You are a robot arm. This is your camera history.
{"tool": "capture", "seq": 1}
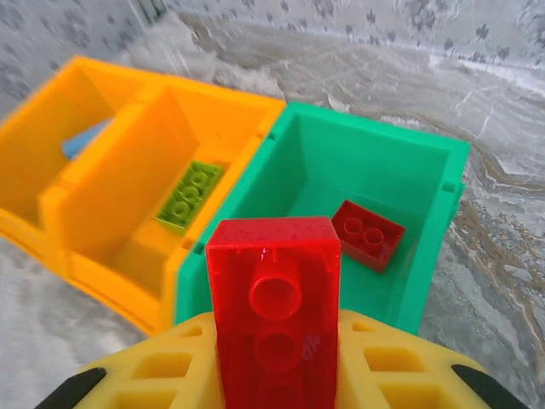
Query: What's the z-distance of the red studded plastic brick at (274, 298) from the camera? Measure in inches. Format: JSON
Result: {"estimate_in": 2.9}
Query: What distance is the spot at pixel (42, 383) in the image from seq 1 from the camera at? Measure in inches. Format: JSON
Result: {"estimate_in": 9.7}
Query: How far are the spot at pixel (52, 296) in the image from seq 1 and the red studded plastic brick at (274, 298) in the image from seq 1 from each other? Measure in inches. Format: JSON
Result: {"estimate_in": 11.4}
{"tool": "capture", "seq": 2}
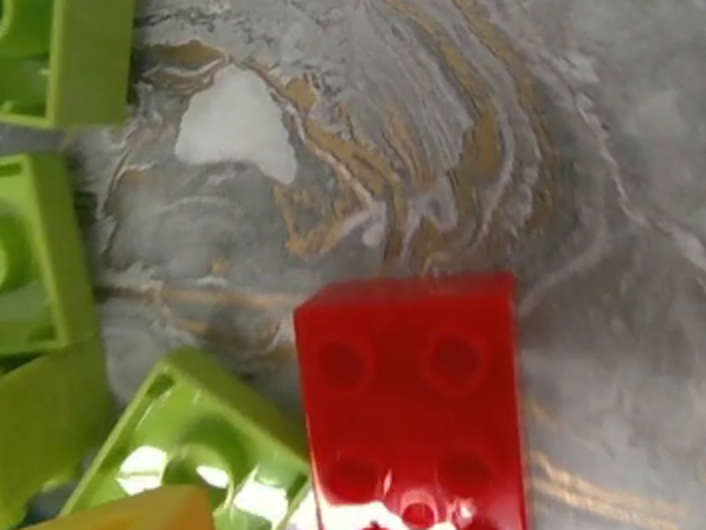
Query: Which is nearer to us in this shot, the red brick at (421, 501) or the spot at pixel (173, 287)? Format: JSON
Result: {"estimate": "red brick at (421, 501)"}
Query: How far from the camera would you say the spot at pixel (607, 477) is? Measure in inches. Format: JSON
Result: {"estimate_in": 5.1}
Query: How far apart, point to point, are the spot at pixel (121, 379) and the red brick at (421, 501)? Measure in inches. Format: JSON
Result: {"estimate_in": 2.4}
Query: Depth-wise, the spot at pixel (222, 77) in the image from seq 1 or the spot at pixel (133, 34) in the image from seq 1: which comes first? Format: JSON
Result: {"estimate": "spot at pixel (222, 77) in the image from seq 1"}
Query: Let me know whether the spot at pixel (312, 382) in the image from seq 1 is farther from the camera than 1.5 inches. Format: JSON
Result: {"estimate": true}
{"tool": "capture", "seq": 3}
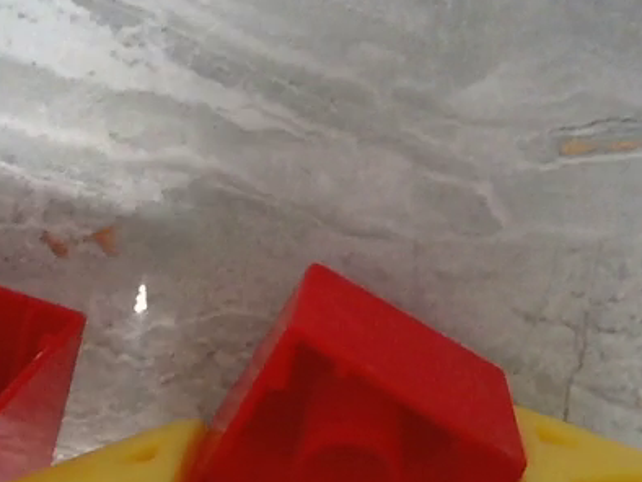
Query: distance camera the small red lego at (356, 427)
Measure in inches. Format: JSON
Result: {"estimate_in": 3.0}
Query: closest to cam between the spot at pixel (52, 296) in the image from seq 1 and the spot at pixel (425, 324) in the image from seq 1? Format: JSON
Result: {"estimate": "spot at pixel (425, 324) in the image from seq 1"}
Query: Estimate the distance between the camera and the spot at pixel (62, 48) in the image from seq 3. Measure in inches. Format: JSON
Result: {"estimate_in": 3.3}
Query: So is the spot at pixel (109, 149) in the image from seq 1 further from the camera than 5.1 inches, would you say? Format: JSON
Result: {"estimate": true}
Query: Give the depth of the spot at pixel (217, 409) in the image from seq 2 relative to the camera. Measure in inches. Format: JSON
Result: {"estimate_in": 5.0}
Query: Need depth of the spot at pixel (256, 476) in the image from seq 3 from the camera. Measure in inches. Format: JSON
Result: {"estimate_in": 3.1}
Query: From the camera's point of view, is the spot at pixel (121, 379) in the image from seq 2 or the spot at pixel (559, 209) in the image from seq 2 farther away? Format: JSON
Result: {"estimate": "spot at pixel (121, 379) in the image from seq 2"}
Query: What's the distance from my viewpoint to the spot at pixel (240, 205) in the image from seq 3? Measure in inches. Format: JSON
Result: {"estimate_in": 3.6}
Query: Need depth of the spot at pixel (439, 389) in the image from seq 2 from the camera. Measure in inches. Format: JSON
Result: {"estimate_in": 4.4}
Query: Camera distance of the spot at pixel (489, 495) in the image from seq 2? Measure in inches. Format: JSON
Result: {"estimate_in": 4.5}
